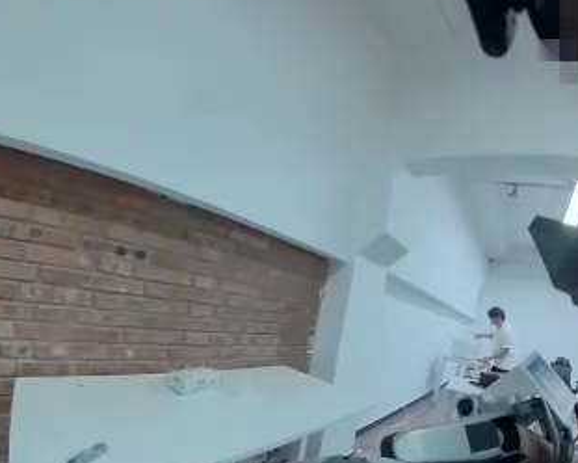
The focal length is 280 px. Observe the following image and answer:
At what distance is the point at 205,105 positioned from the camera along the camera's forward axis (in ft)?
3.445

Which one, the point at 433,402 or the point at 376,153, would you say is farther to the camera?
the point at 433,402

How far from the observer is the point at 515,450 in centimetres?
11.4

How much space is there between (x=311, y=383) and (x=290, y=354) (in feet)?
1.111

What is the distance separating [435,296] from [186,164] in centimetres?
278.4

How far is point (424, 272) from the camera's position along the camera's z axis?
8.177 feet

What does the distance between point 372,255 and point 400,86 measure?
49.58 inches

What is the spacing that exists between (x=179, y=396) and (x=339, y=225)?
114.7 cm

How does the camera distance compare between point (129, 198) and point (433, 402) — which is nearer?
point (129, 198)

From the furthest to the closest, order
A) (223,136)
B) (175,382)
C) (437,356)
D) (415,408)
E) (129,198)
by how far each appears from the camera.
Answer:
(437,356), (415,408), (223,136), (129,198), (175,382)

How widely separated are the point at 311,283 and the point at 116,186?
107.9 cm

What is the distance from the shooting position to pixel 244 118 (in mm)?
1167

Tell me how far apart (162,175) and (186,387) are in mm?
684

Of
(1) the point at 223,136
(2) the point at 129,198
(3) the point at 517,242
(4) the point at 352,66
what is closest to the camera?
(2) the point at 129,198

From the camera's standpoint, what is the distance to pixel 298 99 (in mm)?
1372

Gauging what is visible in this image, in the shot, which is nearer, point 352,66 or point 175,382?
point 175,382

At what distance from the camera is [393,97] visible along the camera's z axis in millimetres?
1951

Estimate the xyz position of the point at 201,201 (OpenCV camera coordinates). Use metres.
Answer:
(-0.308, -0.112, 1.035)

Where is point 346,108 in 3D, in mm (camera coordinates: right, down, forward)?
(306, -715, 1629)

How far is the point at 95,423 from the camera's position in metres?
0.519

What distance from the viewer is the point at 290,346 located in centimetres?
146.5

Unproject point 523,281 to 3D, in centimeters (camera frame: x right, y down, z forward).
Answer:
(417.1, 63.7, 397.6)

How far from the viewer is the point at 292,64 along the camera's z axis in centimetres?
135.3
